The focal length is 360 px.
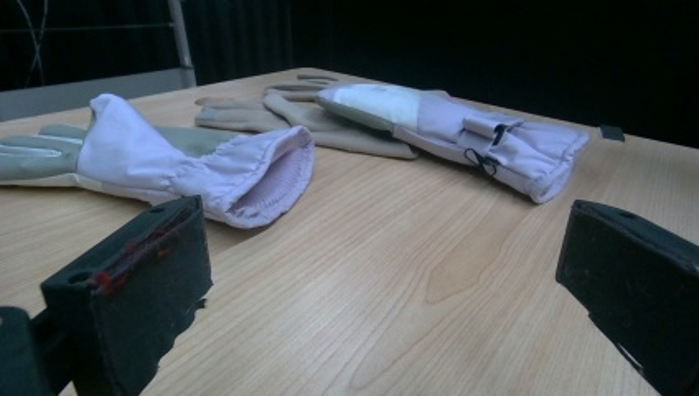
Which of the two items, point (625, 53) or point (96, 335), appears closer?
point (96, 335)

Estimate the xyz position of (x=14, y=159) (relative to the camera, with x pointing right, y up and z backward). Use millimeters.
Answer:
(-239, 28, -253)

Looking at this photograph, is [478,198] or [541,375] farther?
[478,198]

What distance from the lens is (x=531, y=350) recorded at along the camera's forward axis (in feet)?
0.51

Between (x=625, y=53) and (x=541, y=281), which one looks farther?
(x=625, y=53)

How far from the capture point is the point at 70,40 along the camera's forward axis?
99.0 cm

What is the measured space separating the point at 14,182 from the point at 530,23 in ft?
1.99

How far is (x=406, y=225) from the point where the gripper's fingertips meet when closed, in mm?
125

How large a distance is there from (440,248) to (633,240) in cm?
14.9

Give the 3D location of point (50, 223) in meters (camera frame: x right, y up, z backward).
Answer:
(-0.190, -0.016, -0.225)

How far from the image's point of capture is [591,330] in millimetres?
164

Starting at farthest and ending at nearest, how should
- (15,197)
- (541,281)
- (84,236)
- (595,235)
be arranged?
(15,197)
(84,236)
(541,281)
(595,235)

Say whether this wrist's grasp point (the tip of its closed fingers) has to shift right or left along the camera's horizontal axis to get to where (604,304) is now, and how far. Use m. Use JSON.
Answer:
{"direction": "right", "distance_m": 0.044}

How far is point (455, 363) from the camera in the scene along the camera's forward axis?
0.15m

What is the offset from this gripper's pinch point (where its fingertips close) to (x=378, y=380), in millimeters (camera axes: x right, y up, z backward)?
(2, -65, -28)

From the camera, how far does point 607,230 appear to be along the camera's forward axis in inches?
2.86

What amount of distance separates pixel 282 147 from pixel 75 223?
140mm

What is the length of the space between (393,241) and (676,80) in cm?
43.2

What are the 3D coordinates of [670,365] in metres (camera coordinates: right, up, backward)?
(0.056, -0.029, -0.063)

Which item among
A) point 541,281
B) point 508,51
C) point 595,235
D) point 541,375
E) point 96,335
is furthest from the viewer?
point 508,51

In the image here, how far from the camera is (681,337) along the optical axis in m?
0.06

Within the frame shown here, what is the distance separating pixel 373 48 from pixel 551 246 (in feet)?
2.04

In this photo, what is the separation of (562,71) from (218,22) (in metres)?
1.03

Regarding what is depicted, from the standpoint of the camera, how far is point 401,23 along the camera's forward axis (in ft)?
2.18

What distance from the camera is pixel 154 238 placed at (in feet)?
0.22

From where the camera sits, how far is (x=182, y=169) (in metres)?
0.23

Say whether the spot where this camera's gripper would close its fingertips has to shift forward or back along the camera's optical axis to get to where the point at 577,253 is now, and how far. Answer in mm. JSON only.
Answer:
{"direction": "back", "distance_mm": 33}
